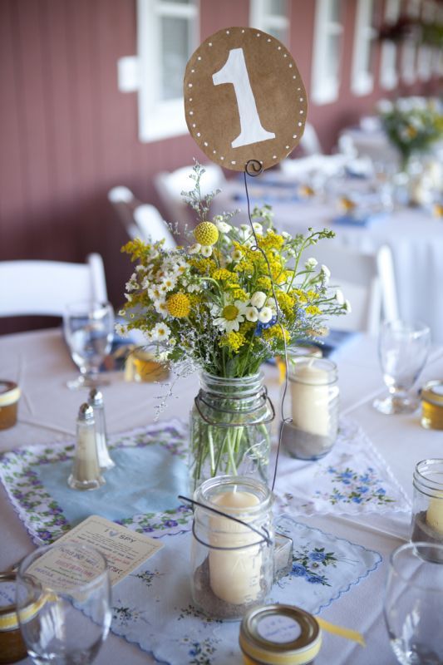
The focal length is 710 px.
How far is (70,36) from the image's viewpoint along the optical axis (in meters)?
3.27

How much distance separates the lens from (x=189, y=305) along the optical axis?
3.08ft

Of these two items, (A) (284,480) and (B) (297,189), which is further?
(B) (297,189)

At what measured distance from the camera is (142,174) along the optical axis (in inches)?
159

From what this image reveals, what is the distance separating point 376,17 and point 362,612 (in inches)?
311

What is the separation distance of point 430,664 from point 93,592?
350mm

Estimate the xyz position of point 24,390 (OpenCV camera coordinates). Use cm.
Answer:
(-41, 12, 148)

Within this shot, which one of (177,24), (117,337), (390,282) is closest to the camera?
(117,337)

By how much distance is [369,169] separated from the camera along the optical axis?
4.56 m

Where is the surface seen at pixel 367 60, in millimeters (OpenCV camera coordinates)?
(1598, -2974, 7750)

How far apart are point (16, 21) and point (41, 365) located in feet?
6.43

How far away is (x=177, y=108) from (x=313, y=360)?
3.31 metres

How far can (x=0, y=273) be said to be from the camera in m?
2.09

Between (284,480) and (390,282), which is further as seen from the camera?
(390,282)

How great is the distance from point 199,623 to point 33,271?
1500mm

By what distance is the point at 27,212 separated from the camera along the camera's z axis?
128 inches

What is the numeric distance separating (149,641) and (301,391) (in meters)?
0.51

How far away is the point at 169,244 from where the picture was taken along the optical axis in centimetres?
318

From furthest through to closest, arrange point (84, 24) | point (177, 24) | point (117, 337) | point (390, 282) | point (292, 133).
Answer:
point (177, 24)
point (84, 24)
point (390, 282)
point (117, 337)
point (292, 133)

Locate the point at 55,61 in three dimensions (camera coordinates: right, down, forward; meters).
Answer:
(-0.75, -1.23, 3.21)

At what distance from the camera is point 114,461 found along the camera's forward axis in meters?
1.21

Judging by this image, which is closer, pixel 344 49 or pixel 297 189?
pixel 297 189

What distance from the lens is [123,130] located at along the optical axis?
3783 mm
